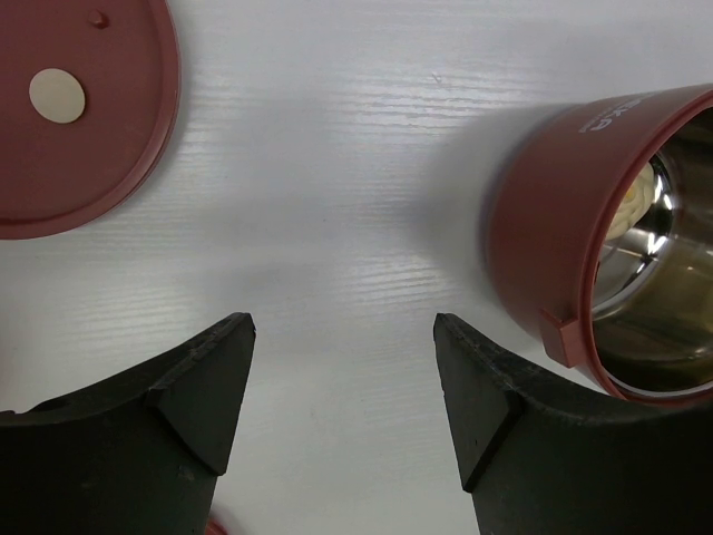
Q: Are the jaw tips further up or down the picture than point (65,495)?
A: up
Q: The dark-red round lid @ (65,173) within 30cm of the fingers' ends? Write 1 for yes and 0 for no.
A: 1
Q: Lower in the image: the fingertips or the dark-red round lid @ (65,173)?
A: the fingertips
